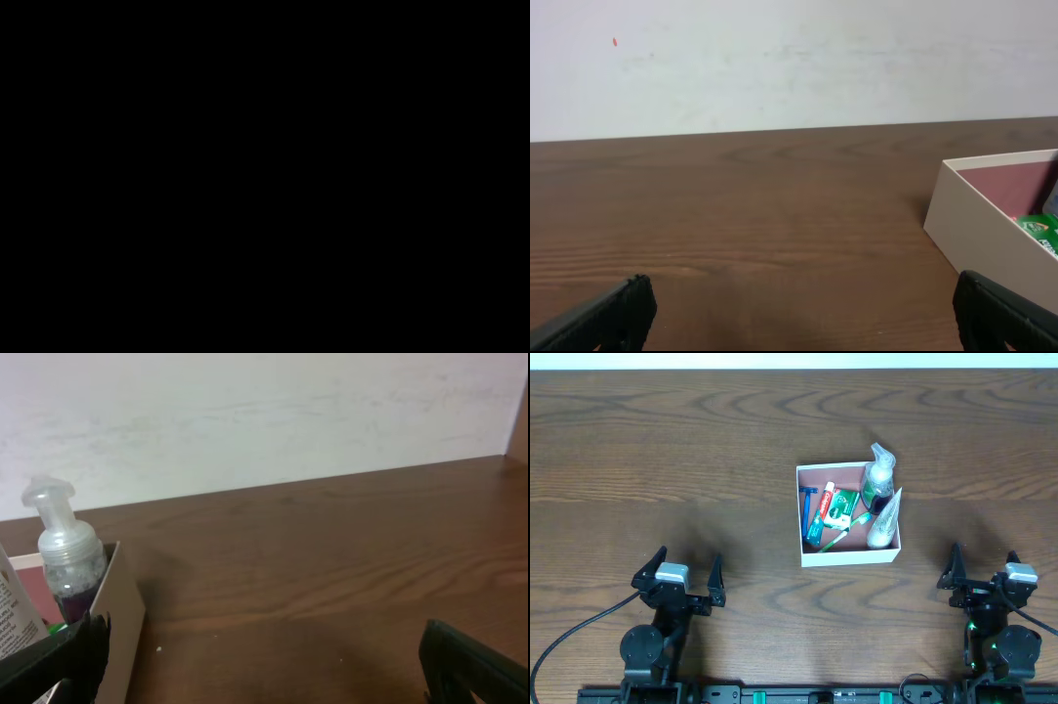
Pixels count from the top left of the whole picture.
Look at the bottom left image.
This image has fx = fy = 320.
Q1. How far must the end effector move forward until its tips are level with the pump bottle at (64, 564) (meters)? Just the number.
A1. 0.133

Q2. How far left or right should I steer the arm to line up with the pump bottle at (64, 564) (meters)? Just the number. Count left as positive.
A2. 0.151

